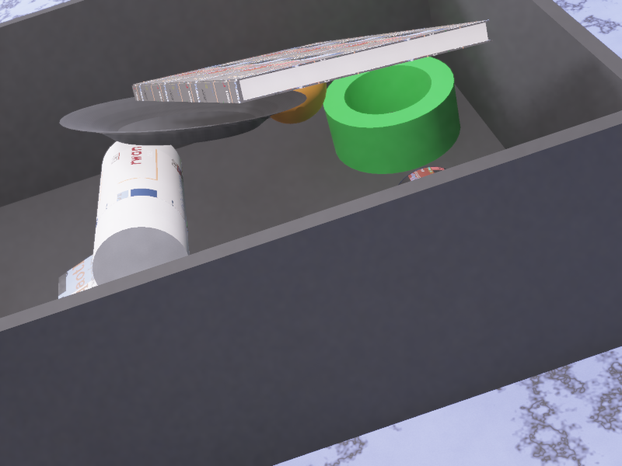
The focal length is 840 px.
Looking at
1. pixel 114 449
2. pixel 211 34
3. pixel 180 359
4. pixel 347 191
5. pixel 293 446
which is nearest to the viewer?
pixel 180 359

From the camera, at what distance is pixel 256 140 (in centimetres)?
79.5

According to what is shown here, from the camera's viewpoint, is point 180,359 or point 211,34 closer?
point 180,359

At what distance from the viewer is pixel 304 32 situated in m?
0.774

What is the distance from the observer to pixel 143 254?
0.517 metres

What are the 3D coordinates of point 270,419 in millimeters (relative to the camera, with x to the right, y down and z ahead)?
(-24, 109, 491)

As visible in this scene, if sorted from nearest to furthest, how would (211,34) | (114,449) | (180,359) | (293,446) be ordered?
(180,359) → (114,449) → (293,446) → (211,34)

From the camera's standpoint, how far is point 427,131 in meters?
0.688

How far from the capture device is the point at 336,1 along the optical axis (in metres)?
0.763

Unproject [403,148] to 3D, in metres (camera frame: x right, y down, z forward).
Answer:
(0.077, -0.070, 0.691)

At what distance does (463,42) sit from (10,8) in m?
0.931

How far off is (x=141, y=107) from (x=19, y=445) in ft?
1.005

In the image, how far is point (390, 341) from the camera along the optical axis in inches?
18.67

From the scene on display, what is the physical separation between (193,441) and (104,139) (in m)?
0.393

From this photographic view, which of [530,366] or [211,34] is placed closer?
[530,366]

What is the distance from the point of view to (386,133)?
0.681 m

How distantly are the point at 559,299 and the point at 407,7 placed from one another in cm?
39.2

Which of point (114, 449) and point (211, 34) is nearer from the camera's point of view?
point (114, 449)

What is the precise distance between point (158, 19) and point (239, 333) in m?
0.390

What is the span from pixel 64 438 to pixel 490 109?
432 millimetres

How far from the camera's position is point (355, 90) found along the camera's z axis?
748 mm

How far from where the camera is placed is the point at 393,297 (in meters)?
0.454

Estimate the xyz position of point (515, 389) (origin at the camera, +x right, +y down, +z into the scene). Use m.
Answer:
(0.127, 0.097, 0.519)
